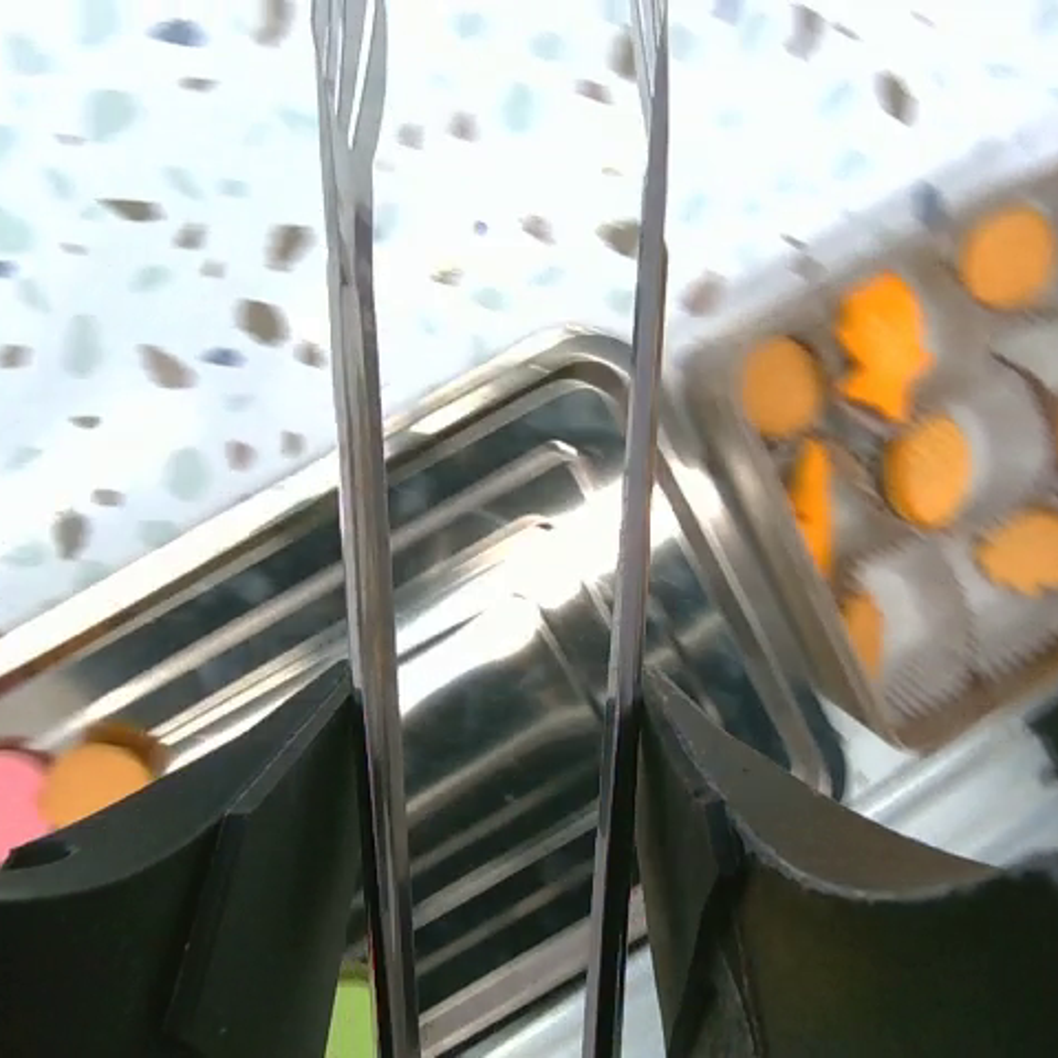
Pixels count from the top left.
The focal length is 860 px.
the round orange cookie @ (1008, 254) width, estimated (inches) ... 2
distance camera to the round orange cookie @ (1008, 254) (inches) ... 14
